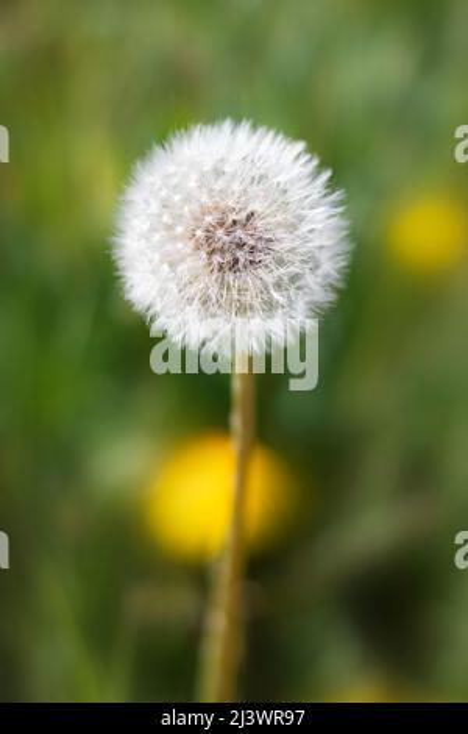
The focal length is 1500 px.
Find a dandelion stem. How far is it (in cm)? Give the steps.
Location: (230, 559)
Opposite edges: (217, 700), (245, 359)
Size in the image = sqrt((245 - 217)^2 + (700 - 359)^2) = 342 px
Actual size: about 7.5 cm
Depth = focal length * actual size / size in the image = 1500 * 7.5 / 342 = 32.9 cm
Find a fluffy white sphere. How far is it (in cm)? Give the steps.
Location: (230, 236)
Opposite edges: (117, 233), (345, 242)
Size in the image = sqrt((345 - 117)^2 + (242 - 233)^2) = 228 px
Actual size: about 4.3 cm
Depth = focal length * actual size / size in the image = 1500 * 4.3 / 228 = 28.3 cm
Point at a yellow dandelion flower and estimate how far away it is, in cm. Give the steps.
Location: (209, 497)
Opposite edges: (145, 511), (294, 484)
Size in the image = sqrt((294 - 145)^2 + (511 - 484)^2) = 151 px
Actual size: about 3.7 cm
Depth = focal length * actual size / size in the image = 1500 * 3.7 / 151 = 36.8 cm
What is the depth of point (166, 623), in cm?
36.6
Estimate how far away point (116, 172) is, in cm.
39.9
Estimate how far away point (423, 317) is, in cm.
40.2
